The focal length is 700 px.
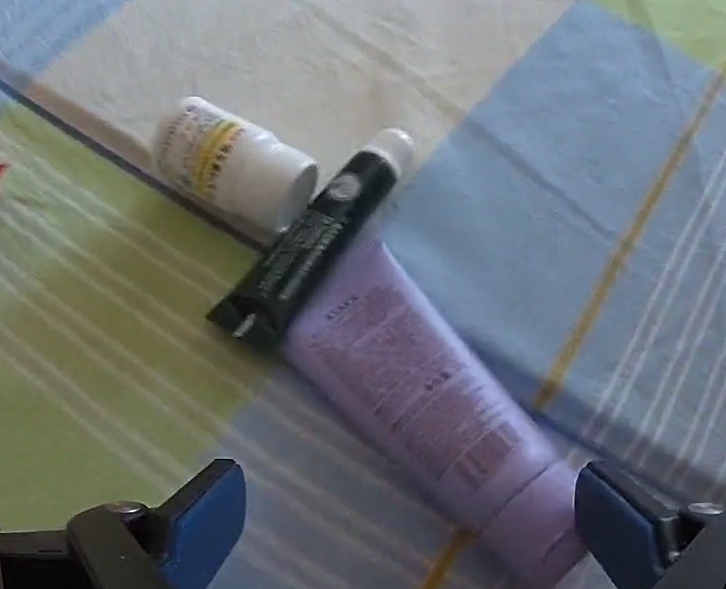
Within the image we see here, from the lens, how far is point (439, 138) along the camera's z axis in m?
0.239

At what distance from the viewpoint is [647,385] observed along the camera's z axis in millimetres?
201

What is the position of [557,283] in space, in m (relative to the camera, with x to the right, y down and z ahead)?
(0.061, -0.004, 0.216)

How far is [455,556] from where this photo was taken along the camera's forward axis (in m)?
0.179

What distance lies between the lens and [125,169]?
0.757 ft

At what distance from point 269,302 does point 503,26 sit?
153mm

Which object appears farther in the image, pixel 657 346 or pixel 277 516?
pixel 657 346

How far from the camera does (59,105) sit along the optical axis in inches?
9.51

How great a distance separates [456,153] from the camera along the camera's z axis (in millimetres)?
237

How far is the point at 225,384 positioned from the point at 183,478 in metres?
0.030

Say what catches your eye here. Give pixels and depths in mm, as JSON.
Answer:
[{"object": "white bottle", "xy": [235, 164], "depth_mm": 201}]

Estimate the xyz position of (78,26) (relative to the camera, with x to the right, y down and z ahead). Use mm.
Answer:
(-118, -110, 261)

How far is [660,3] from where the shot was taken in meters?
0.283

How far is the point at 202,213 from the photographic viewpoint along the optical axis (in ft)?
0.736

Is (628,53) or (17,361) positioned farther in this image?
(628,53)

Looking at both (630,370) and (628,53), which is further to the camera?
(628,53)

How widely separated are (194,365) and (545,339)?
0.104m

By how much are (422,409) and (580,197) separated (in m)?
0.100
